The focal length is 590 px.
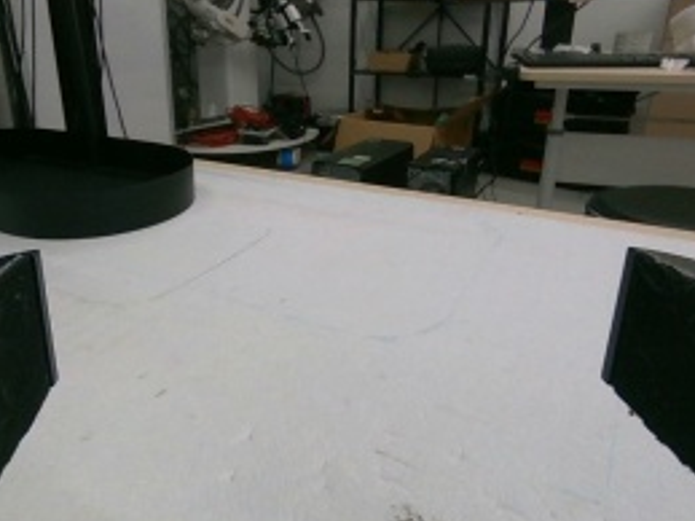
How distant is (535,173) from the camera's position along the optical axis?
2.950 meters

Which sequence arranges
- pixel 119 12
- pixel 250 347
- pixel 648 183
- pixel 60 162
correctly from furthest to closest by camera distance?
pixel 119 12 > pixel 648 183 > pixel 60 162 > pixel 250 347

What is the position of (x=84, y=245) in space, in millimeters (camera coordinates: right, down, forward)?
(-164, -9, 345)

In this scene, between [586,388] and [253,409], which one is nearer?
[253,409]

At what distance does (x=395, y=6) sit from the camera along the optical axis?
3369mm

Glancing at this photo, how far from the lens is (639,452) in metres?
0.199

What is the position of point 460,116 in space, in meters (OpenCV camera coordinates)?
(0.512, -0.669, 2.798)

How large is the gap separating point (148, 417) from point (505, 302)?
0.573 ft

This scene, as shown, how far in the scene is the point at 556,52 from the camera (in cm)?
153.0

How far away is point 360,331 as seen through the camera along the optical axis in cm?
26.2

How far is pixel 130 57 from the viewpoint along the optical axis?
240.7 cm

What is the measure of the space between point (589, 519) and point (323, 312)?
138 mm

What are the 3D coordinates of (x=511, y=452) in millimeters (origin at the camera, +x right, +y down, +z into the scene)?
(51, 61, 195)

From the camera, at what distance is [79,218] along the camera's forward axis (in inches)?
13.82

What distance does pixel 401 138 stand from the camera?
2633 mm

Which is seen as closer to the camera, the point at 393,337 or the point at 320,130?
the point at 393,337

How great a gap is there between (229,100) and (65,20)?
117.64 inches

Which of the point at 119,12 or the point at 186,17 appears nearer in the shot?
the point at 119,12

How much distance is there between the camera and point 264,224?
1.275 feet

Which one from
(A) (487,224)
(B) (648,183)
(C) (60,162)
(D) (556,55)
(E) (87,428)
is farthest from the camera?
(B) (648,183)

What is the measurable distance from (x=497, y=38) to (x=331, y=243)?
3188mm

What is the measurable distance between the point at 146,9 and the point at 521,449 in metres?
2.621
